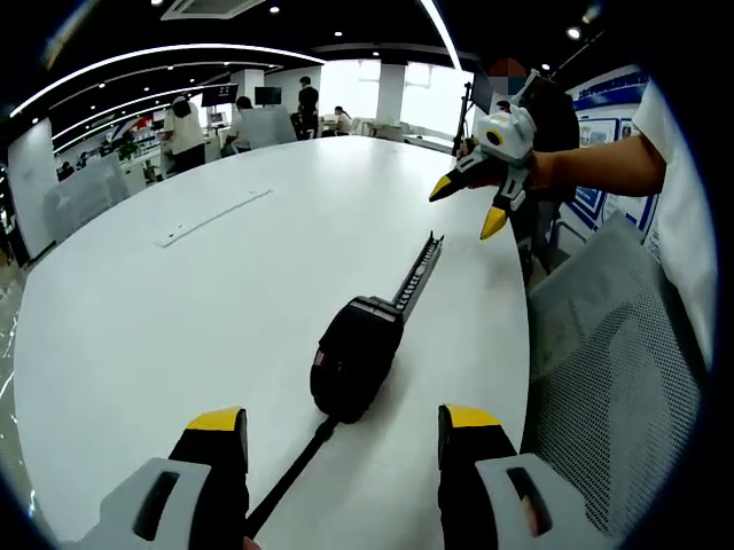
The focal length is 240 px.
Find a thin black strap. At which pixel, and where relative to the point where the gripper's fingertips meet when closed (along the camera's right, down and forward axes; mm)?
(293, 474), offset (-47, 78, 24)

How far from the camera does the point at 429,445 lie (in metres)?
0.164

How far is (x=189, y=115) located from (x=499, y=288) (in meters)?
3.173

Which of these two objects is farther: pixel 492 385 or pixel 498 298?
pixel 498 298

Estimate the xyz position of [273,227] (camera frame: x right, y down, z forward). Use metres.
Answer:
(-0.136, -0.110, 0.399)

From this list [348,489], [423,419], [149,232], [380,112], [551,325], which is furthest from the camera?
[380,112]

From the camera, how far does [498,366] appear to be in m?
0.223

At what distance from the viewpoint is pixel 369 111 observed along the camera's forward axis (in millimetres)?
4585

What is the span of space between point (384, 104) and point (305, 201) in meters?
5.632

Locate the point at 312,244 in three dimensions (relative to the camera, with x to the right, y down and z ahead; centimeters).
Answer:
(-5.9, -7.1, 36.3)

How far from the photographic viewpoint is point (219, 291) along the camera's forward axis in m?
0.273

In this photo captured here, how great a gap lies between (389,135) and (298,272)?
481.8 centimetres

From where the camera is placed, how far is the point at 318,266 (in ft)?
1.060

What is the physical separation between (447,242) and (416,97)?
5586mm

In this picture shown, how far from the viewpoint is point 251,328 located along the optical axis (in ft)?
0.782

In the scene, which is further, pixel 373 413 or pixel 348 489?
pixel 373 413

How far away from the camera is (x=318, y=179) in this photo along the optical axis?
0.619 metres

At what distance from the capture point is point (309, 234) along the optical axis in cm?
38.6
